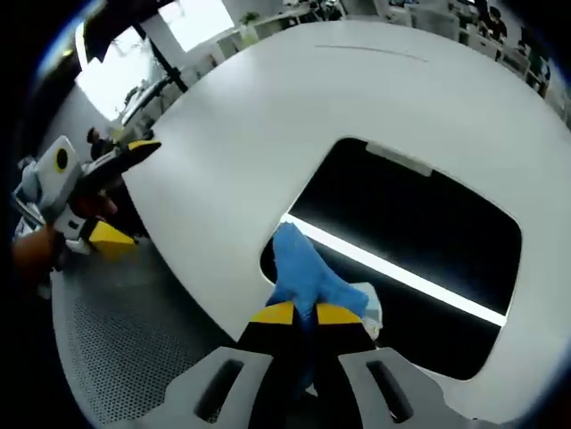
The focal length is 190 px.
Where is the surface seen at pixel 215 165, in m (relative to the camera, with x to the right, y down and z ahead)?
(-0.106, -0.071, 0.230)

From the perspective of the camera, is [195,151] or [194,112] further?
[194,112]

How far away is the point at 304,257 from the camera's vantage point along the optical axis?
0.399 ft

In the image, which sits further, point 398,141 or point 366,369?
point 398,141

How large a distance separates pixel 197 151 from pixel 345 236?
0.856ft

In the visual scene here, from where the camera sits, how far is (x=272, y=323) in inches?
3.10

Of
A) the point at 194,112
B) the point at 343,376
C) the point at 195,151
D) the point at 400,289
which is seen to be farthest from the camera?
the point at 194,112

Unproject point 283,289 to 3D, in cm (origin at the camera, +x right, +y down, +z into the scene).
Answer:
(-0.7, 4.4, 11.1)

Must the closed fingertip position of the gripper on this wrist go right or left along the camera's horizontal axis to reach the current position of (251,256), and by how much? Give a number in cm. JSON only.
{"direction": "left", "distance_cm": 5.0}

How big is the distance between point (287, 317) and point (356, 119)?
216 millimetres

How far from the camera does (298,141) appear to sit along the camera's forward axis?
20.3 cm

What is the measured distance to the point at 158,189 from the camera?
0.263 metres

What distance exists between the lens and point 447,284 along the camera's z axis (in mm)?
102

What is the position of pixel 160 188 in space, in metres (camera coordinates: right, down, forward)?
(-0.231, -0.052, 0.261)

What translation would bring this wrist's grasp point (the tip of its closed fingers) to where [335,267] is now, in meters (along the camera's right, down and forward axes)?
(0.020, -0.019, 0.008)

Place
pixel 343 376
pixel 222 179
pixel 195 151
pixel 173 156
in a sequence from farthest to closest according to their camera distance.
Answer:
pixel 173 156 → pixel 195 151 → pixel 222 179 → pixel 343 376

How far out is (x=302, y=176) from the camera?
7.15 inches

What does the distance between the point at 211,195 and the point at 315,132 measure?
14.2 centimetres

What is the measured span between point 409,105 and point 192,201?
0.315 meters

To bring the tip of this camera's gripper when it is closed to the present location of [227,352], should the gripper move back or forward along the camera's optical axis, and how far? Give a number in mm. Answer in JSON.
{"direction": "back", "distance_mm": 74}

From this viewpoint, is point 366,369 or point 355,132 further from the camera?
point 355,132

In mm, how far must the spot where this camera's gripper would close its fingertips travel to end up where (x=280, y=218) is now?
74

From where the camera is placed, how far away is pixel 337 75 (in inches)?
9.95

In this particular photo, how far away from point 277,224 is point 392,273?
0.336 ft

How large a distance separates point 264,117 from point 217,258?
0.203 meters

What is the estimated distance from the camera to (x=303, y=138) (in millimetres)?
204

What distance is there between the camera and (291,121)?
0.222 m
